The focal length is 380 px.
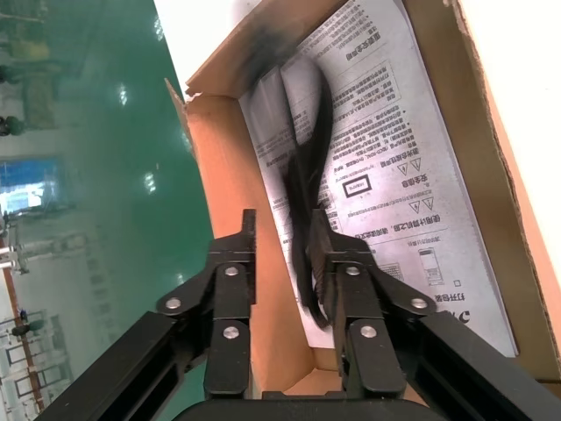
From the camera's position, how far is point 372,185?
23.3cm

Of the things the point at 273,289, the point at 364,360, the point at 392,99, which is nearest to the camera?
the point at 364,360

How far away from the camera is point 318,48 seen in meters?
0.24

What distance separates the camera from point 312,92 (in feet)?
0.83

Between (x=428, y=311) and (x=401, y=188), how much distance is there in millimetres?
125

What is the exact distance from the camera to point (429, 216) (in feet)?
0.69

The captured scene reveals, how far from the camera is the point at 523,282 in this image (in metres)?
0.19

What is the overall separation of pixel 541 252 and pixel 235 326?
0.15m

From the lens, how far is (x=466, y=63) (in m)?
0.19

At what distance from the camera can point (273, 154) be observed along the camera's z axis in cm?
29.1

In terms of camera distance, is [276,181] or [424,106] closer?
[424,106]

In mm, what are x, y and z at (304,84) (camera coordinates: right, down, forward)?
(16, -84, 257)

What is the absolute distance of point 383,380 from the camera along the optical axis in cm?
8.2

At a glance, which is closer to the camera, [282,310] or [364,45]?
[364,45]

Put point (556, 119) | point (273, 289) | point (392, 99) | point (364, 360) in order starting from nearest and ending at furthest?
1. point (364, 360)
2. point (556, 119)
3. point (392, 99)
4. point (273, 289)

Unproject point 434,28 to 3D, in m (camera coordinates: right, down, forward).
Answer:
(0.076, -0.091, 0.194)

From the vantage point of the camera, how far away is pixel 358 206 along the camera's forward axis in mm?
243

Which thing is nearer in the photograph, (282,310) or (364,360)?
(364,360)

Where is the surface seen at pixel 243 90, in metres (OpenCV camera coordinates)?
(-0.030, -0.095, 0.302)

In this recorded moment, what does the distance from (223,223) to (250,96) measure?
0.10 m

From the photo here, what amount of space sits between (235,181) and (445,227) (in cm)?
15.6

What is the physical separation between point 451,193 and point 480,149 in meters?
0.03

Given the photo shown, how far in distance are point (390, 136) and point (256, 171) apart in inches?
4.69
